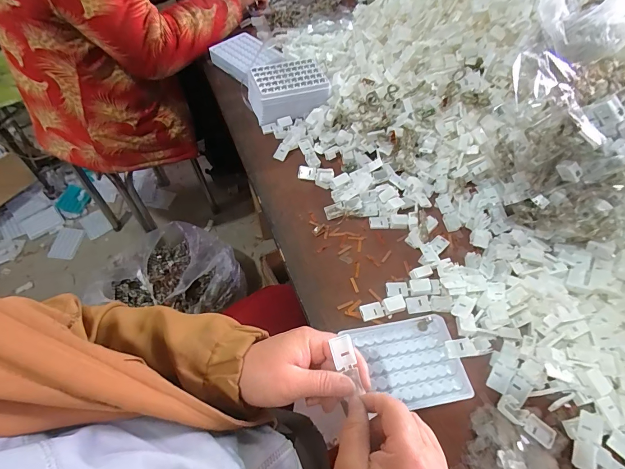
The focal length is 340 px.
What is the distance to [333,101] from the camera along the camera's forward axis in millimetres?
613

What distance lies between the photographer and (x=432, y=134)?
1.798ft

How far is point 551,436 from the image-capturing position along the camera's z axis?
13.47 inches

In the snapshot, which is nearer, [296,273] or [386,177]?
[296,273]

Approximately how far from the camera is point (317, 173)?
52.8 centimetres

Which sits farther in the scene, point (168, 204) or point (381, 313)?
point (168, 204)

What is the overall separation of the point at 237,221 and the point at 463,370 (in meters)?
1.17

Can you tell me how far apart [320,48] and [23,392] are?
0.75 m

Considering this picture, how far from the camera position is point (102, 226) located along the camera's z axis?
1444mm

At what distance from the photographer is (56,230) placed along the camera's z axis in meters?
1.41

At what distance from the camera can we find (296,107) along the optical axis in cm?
60.2

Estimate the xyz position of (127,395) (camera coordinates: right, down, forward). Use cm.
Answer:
(-11.7, 10.1, 21.2)

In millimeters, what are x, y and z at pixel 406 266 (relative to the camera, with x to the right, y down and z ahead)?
(126, 44, 454)

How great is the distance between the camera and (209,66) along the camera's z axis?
2.376ft

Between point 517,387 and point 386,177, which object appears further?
point 386,177

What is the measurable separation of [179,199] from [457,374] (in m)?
1.39

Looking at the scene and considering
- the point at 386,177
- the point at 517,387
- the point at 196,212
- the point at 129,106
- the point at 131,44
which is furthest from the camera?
the point at 196,212

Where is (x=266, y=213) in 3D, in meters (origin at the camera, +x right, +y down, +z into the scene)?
(-0.069, -0.031, 0.509)

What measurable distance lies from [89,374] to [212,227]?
1238 millimetres

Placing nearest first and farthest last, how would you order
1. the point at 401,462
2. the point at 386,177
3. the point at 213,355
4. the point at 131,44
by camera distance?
the point at 401,462
the point at 213,355
the point at 386,177
the point at 131,44

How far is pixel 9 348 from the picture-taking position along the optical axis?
0.598ft

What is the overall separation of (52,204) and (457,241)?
1691mm

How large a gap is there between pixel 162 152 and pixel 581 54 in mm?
904
